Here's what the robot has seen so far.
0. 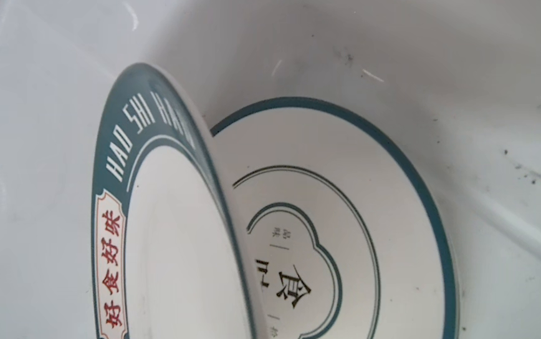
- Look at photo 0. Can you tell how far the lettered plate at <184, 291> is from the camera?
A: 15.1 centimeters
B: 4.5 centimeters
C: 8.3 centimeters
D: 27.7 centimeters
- A
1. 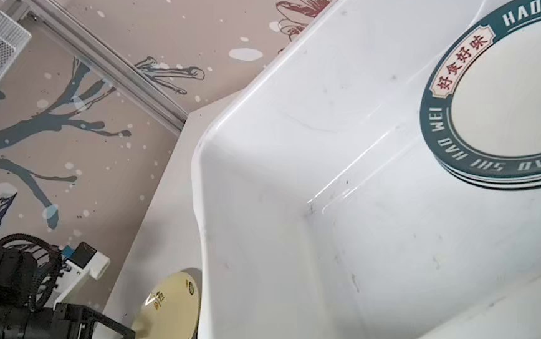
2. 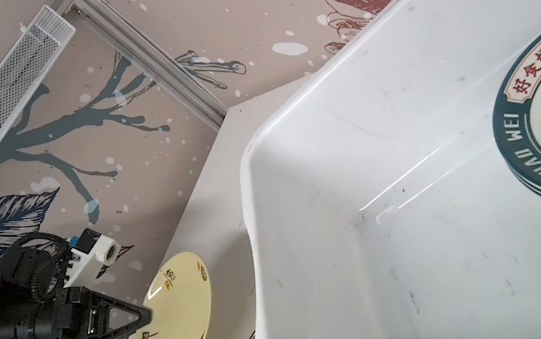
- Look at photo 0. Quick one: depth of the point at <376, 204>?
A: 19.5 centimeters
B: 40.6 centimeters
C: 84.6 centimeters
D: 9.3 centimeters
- A
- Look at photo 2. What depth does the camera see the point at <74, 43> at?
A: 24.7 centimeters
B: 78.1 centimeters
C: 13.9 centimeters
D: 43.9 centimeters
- B
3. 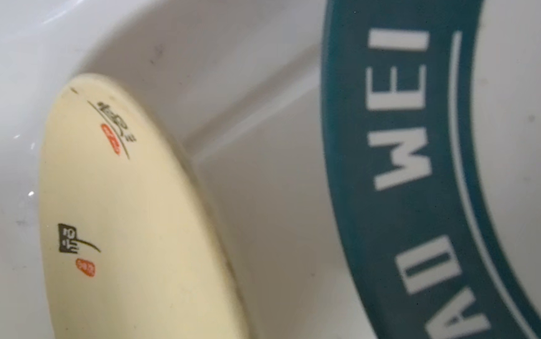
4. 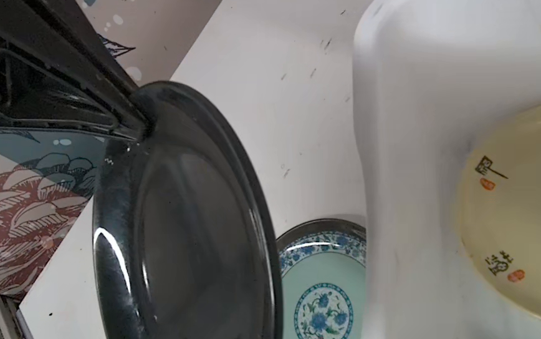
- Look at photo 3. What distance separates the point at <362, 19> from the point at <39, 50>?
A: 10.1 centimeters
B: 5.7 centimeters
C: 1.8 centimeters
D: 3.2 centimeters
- A
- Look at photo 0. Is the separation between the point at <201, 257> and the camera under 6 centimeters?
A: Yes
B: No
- B
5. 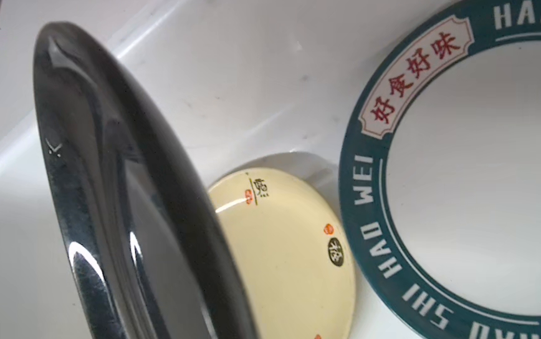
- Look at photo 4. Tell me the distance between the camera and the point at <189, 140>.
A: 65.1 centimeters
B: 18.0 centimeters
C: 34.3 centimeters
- B
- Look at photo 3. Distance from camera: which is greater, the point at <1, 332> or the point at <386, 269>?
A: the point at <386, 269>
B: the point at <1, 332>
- B
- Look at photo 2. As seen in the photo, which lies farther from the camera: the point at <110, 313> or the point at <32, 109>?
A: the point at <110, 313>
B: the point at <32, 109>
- B
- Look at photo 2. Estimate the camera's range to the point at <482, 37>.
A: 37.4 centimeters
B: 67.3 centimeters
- A
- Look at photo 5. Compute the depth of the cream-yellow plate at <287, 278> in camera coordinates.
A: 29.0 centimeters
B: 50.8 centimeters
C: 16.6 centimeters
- A
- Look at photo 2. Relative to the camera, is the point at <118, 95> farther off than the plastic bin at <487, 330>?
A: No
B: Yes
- B
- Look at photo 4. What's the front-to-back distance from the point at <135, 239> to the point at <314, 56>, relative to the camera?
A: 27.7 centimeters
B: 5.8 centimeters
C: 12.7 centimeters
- A
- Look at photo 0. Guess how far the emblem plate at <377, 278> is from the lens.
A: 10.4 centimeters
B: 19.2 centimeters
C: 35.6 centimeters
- B
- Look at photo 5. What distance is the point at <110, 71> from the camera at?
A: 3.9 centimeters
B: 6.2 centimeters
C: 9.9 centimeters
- C
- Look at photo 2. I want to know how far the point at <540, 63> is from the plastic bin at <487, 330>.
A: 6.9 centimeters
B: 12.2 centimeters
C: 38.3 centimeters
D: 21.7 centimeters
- D
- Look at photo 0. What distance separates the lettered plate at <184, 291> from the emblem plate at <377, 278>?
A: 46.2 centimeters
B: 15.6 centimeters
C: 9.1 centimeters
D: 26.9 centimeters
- C
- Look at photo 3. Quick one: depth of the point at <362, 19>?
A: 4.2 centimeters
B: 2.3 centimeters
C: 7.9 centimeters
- C
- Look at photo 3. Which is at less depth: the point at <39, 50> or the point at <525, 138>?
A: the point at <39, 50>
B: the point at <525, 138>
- B
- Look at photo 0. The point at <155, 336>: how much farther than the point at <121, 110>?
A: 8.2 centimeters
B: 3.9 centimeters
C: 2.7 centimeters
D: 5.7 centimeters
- C
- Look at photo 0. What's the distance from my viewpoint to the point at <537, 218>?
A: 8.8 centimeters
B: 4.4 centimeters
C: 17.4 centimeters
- C
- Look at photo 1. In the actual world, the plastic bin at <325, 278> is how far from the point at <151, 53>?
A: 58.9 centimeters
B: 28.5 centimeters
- A
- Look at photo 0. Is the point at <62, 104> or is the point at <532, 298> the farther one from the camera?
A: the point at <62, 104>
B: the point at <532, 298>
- A
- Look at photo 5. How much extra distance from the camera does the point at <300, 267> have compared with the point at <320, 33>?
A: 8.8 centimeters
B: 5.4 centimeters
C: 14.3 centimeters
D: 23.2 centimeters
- B
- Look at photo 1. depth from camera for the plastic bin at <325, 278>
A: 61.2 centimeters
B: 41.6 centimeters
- B
